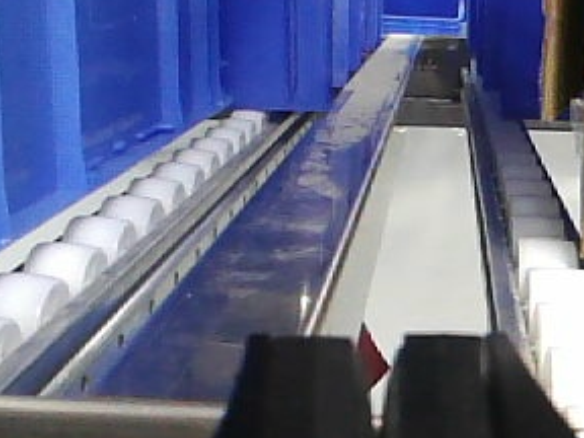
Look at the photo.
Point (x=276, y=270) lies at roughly 36.2cm from the camera.
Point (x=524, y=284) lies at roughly 33.9cm from the camera.
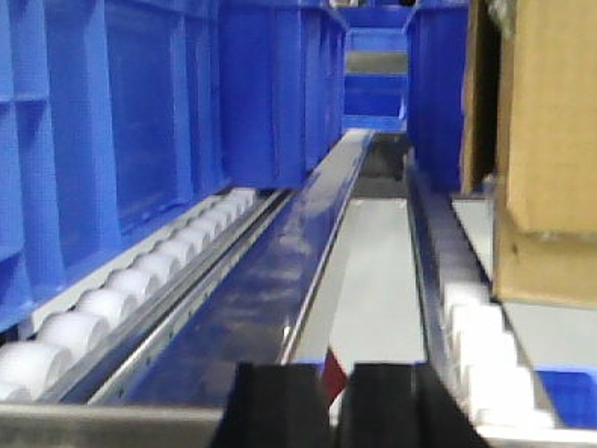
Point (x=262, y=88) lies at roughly 64.5cm from the camera.
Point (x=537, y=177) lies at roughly 31.6cm from the camera.
